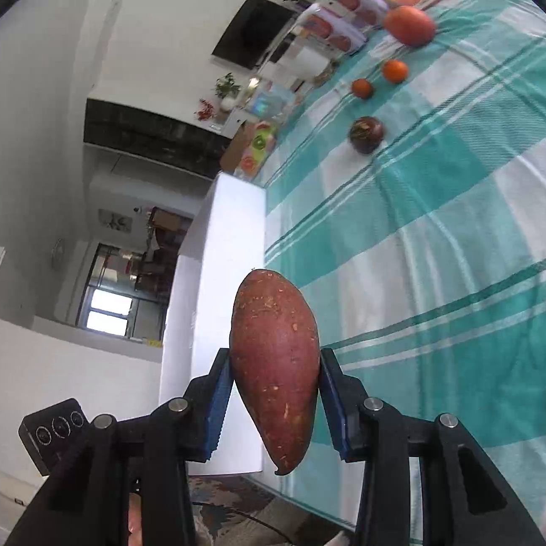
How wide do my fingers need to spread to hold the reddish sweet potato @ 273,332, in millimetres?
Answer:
35 millimetres
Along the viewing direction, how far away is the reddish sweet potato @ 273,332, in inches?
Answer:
3.9 inches
